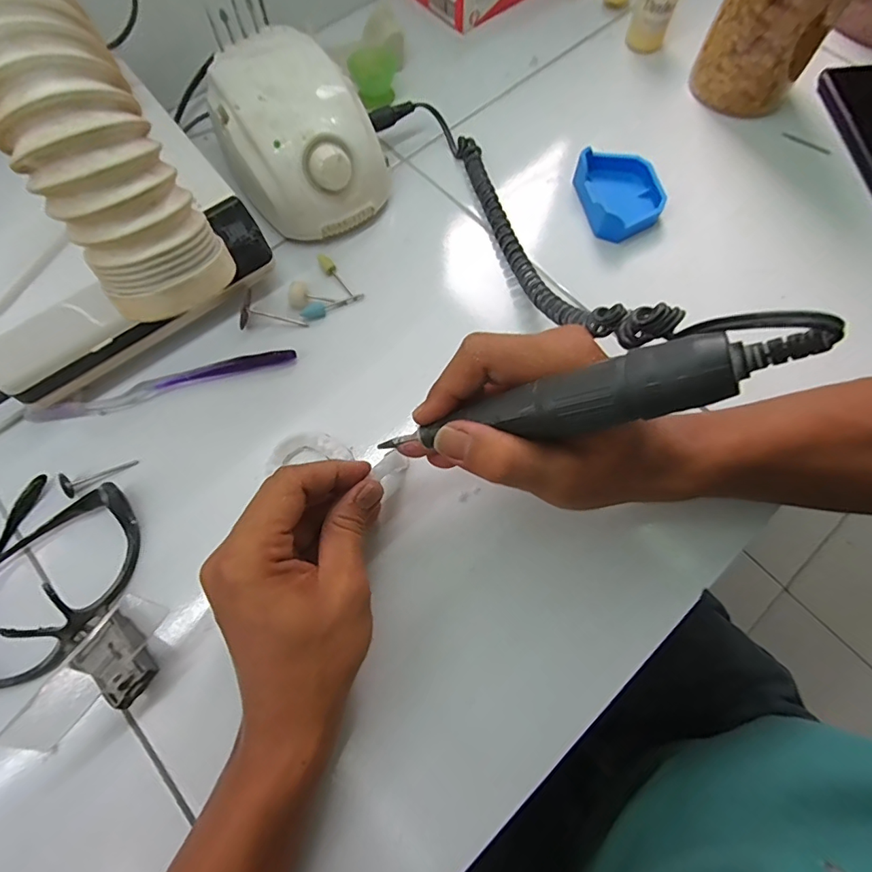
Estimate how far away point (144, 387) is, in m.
0.34
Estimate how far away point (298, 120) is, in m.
0.34
